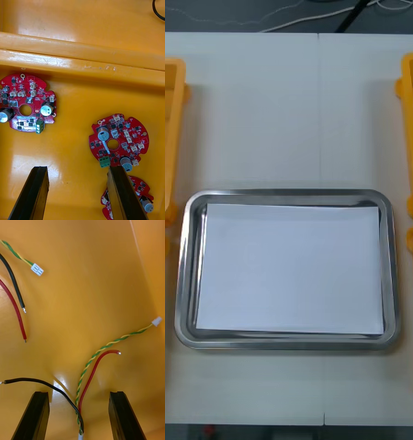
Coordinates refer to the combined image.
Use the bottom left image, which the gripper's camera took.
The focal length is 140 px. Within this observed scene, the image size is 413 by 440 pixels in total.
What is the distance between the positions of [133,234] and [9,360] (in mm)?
110

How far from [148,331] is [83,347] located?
1.83 inches

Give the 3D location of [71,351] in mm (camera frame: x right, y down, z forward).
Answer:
(-6, 15, 95)

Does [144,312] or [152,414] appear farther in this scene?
[152,414]

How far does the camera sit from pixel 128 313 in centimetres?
8.8

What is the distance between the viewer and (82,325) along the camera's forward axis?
0.293ft

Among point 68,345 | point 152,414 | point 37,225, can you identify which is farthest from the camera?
point 152,414

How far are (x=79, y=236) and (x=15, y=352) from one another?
0.081 metres

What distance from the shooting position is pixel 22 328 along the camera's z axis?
0.276 ft

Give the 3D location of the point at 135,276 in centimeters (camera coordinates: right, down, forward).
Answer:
(3.4, -3.2, 8.1)

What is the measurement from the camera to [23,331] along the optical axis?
85 millimetres

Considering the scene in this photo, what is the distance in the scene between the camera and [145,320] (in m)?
0.091

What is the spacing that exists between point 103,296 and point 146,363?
0.062 m

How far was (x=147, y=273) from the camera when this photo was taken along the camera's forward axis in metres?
0.080

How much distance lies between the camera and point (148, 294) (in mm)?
85

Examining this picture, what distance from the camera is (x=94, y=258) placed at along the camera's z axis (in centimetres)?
7.6

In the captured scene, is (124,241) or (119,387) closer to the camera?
(124,241)
